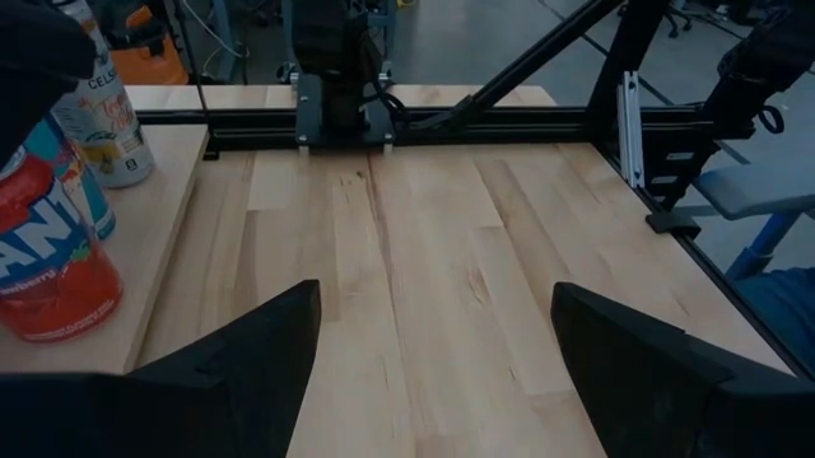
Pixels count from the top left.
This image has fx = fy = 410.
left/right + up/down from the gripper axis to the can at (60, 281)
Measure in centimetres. left 21.3 centimetres; down 5.2 centimetres
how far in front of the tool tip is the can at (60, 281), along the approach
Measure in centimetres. 11.5 centimetres
